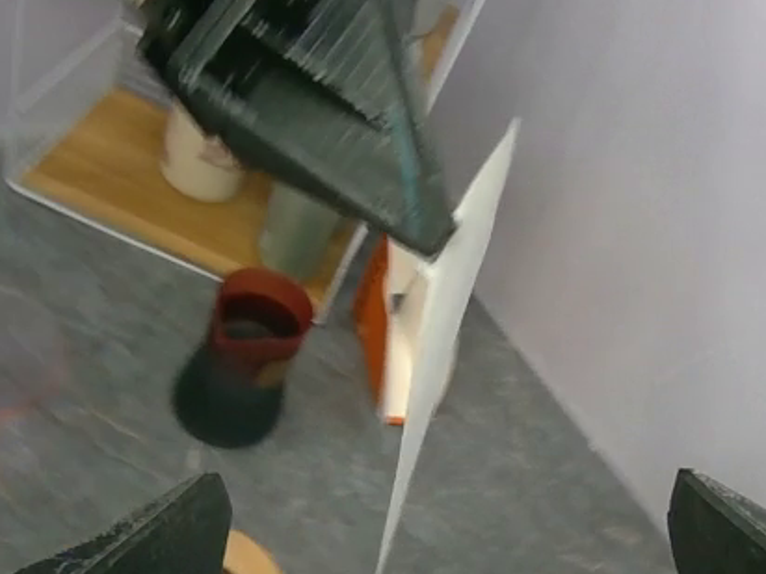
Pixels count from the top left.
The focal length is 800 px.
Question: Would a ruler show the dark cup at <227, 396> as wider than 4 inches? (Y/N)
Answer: N

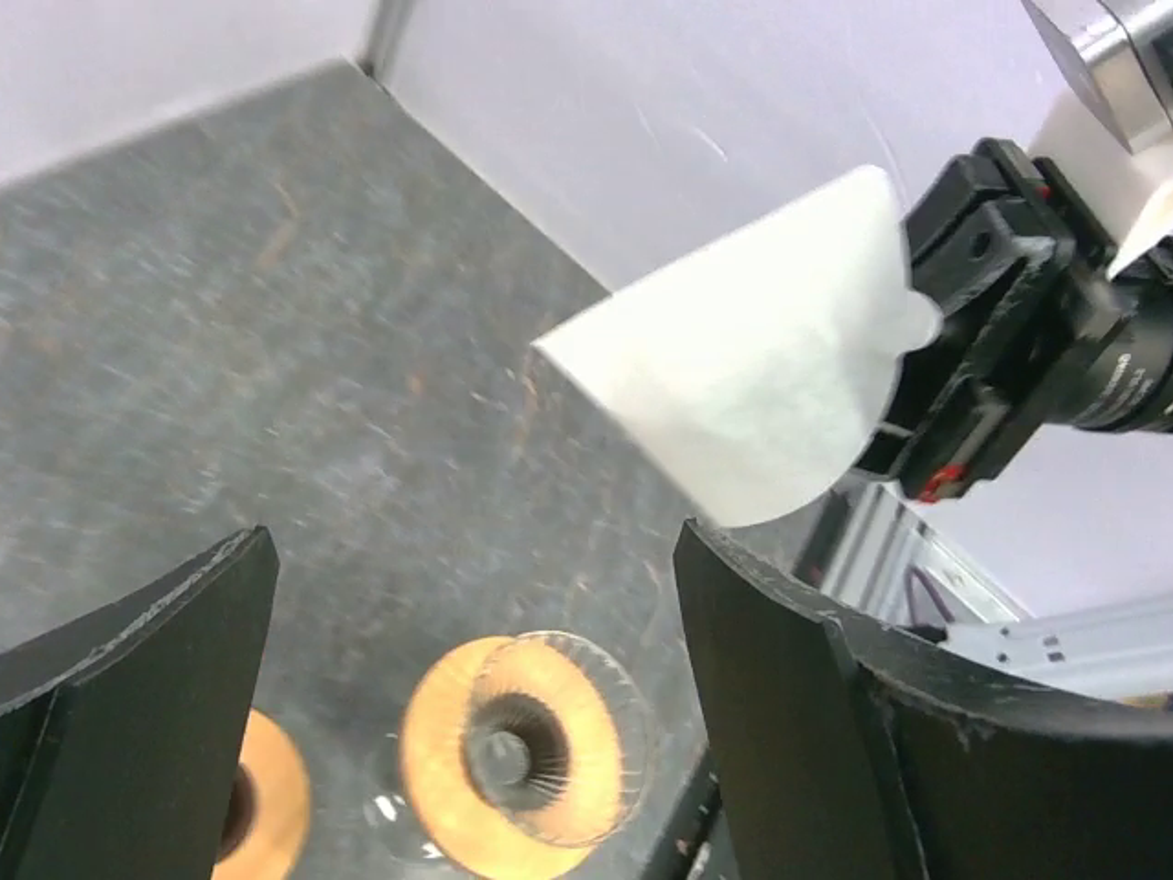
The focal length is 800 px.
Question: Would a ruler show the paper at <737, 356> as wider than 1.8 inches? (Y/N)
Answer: Y

